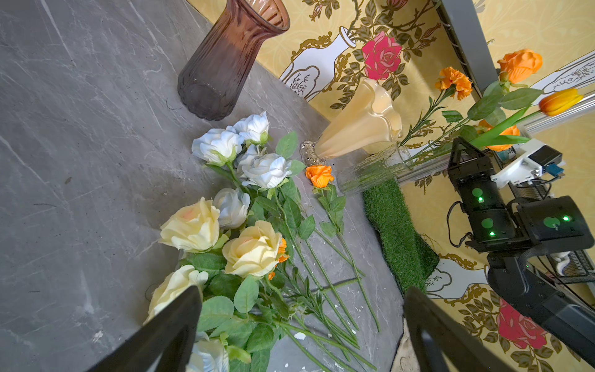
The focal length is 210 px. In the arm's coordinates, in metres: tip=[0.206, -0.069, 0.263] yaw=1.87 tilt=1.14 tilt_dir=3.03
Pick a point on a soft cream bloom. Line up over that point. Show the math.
Soft cream bloom: pixel (191, 229)
Spot straight below the gripper: (166, 303)
Error right in the image ≈ -0.012 m (measured in the arm's xy plane; from this camera angle, the point appears right of the landing spot)
Error up in the image ≈ 0.070 m
Image right, in the arm's axes = (cos(yaw), sin(yaw)) = (cos(1.87), sin(1.87)) = (-0.295, 0.956)
Image up, in the arm's axes = (-sin(yaw), cos(yaw)) = (-0.956, -0.295)
Move = error right * image right + error up * image up = -0.012 * (-0.295, 0.956) + 0.070 * (-0.956, -0.295) = (-0.063, -0.032) m
New position = tip + move = (0.206, -0.069) + (-0.063, -0.032) = (0.143, -0.101) m
Distance to move = sqrt((-0.063)^2 + (-0.032)^2) = 0.071 m
Lined up before the move (within 0.02 m)? 0.071 >= 0.02, so no
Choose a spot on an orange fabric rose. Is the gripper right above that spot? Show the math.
Orange fabric rose: pixel (319, 174)
Spot straight below the gripper: (166, 303)
Error right in the image ≈ 0.267 m
Error up in the image ≈ 0.272 m
Image right, in the arm's axes = (cos(yaw), sin(yaw)) = (cos(1.87), sin(1.87)) = (-0.295, 0.956)
Image up, in the arm's axes = (-sin(yaw), cos(yaw)) = (-0.956, -0.295)
Move = error right * image right + error up * image up = 0.267 * (-0.295, 0.956) + 0.272 * (-0.956, -0.295) = (-0.339, 0.175) m
New position = tip + move = (0.206, -0.069) + (-0.339, 0.175) = (-0.133, 0.106) m
Distance to move = sqrt((-0.339)^2 + 0.175^2) = 0.382 m
Lined up (within 0.02 m)? 0.382 >= 0.02, so no
